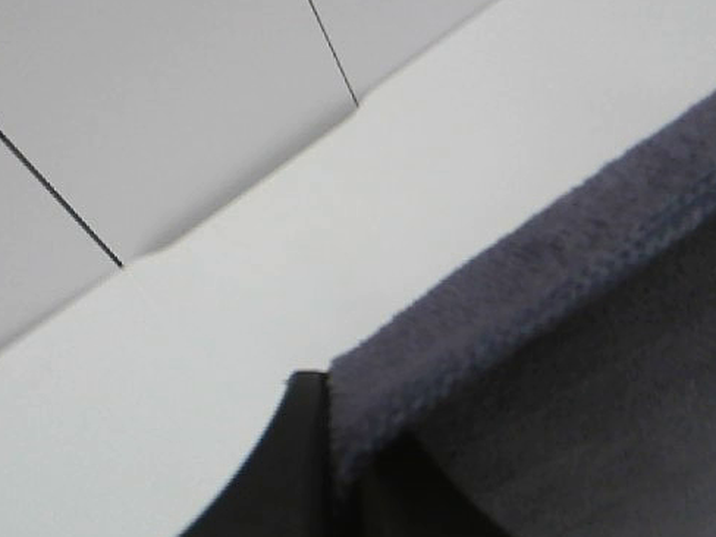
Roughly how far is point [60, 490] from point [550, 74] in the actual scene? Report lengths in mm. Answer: 756 mm
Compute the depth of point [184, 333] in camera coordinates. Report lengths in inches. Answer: 33.9 in
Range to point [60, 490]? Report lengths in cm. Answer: 77.2 cm
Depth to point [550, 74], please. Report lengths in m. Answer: 0.929 m
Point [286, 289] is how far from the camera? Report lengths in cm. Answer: 84.5 cm
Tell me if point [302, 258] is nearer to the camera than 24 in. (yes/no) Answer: no
